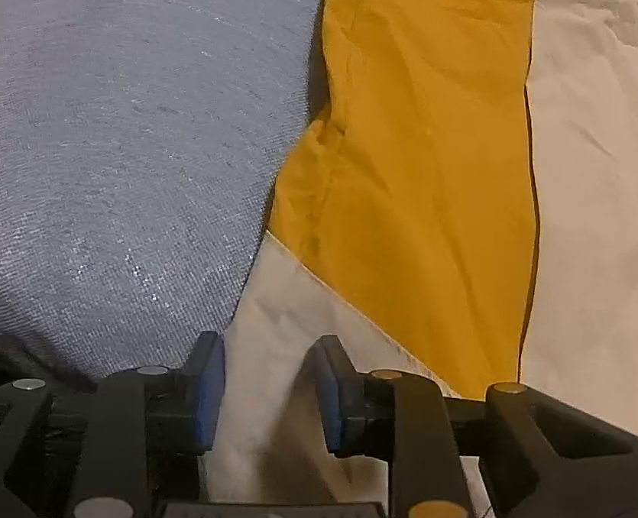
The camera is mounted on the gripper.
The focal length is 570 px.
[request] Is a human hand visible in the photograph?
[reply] No, none is visible.
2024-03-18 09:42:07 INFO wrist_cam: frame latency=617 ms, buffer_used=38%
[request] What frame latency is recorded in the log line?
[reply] 617 ms
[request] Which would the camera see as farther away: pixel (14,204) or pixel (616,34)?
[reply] Pixel (616,34).
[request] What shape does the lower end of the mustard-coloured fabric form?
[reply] It narrows along a slanted edge towards a pointed corner.
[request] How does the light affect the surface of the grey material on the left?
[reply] The light produces a soft sheen with small bright glints on the grey material.
